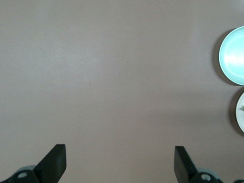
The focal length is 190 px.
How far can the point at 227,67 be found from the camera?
1.988ft

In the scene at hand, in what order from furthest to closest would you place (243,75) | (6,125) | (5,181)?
(6,125), (243,75), (5,181)

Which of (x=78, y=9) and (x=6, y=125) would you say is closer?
(x=78, y=9)

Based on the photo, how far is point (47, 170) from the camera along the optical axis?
123 mm

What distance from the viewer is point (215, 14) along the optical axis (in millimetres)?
599

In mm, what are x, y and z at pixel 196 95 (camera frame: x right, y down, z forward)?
(257, 12, 625)

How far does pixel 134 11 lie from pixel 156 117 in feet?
1.199

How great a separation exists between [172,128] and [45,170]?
0.569 m

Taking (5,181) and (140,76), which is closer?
(5,181)

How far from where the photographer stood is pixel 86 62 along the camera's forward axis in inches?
24.79

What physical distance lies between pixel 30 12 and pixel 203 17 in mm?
582

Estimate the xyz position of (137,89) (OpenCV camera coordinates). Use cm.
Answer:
(5.4, -0.9, 63.1)

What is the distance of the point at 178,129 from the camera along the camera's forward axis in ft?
2.094

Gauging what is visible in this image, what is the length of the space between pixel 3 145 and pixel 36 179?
2.235 ft

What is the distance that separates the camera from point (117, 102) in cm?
63.8

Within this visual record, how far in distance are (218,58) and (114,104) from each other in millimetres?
389

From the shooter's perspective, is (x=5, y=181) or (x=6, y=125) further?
(x=6, y=125)

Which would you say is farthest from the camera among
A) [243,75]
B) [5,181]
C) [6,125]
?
[6,125]

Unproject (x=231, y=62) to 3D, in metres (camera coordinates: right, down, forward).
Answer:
(0.374, -0.100, 0.605)

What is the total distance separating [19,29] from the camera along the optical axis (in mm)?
629

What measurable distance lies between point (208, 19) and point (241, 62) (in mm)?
185

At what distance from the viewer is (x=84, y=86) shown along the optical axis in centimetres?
63.7

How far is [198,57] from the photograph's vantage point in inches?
24.17
